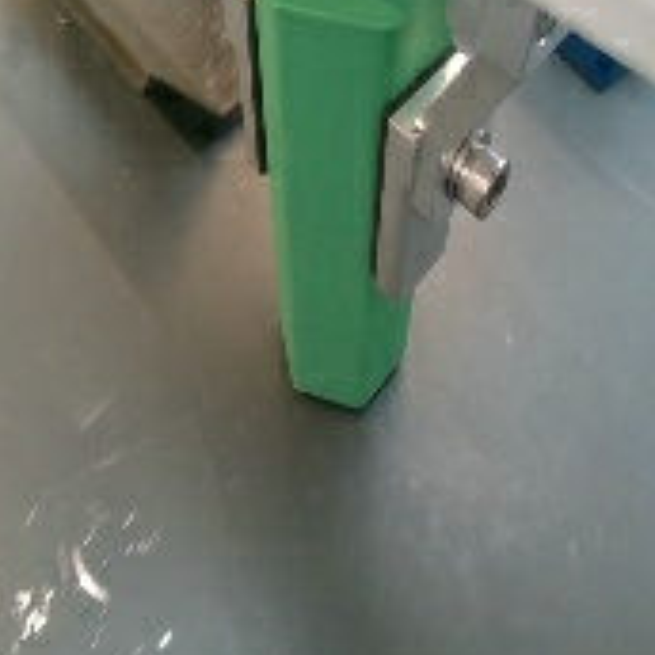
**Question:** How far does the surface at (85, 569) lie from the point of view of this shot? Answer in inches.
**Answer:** Maybe 6.4 in.

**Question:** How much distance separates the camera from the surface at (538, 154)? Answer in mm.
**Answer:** The surface at (538, 154) sits about 230 mm away.

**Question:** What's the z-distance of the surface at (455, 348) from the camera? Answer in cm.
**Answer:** 19.4 cm, roughly.

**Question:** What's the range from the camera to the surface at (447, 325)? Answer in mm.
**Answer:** The camera is 198 mm from the surface at (447, 325).

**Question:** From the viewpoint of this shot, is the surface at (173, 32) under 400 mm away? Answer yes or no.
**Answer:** Yes

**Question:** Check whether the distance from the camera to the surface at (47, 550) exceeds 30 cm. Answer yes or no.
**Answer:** No

